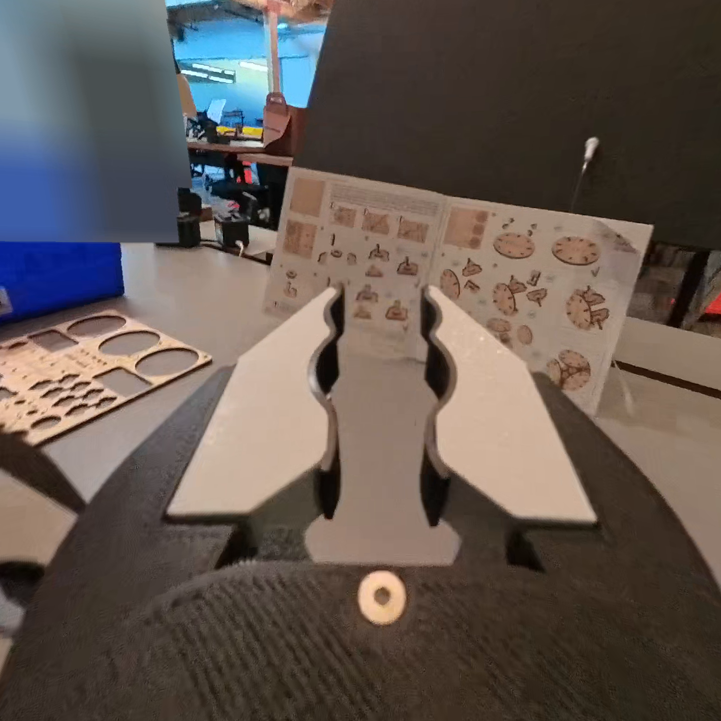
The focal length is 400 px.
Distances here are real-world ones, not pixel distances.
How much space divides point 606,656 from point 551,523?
0.73 inches

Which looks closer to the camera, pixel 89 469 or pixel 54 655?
pixel 54 655

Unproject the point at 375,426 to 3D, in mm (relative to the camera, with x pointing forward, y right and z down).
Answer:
(324, 14, 50)

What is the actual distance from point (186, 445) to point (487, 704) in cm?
6.0

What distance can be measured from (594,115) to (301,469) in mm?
422

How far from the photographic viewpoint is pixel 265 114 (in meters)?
2.210

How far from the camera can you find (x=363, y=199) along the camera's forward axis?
0.399 meters

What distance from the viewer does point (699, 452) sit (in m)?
0.307

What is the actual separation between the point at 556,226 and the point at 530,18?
214mm

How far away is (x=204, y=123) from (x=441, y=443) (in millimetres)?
3247

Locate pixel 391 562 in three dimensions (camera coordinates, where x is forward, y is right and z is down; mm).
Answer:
(229, 18, 109)

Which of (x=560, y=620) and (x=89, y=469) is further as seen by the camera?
(x=89, y=469)

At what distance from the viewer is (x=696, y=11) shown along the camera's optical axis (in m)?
0.290

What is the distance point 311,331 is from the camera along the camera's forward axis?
0.351ft

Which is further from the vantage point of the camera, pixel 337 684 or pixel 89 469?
pixel 89 469

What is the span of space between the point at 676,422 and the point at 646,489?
0.357 meters

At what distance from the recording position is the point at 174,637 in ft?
0.168

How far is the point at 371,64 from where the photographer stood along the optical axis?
427mm

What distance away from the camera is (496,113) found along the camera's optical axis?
369mm

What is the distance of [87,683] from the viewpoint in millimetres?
48

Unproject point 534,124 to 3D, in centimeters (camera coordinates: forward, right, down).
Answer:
(35.4, 17.0, -23.1)
